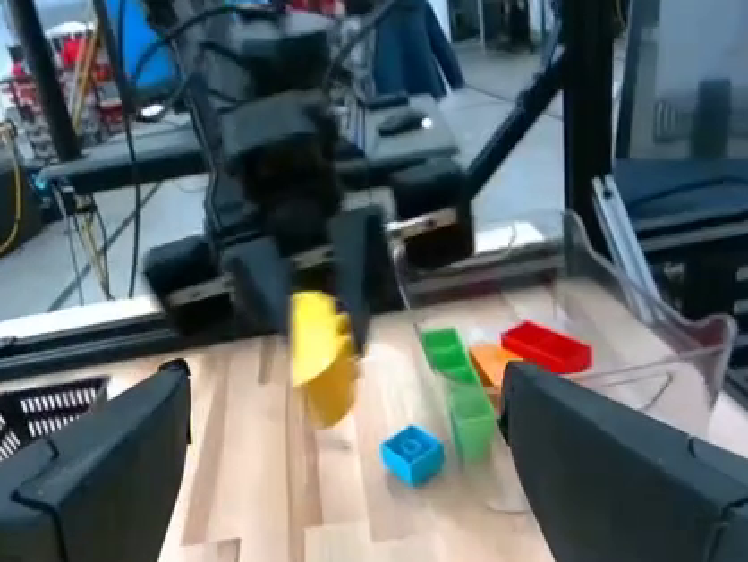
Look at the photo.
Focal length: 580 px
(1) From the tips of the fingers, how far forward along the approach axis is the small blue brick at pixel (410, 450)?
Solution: Looks like 9.9 in.
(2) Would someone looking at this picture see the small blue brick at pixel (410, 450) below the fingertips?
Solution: Yes.
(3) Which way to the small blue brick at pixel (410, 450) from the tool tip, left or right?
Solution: Right, I think.
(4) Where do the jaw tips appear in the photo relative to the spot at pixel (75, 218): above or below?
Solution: The jaw tips appear below the spot at pixel (75, 218) in the photo.
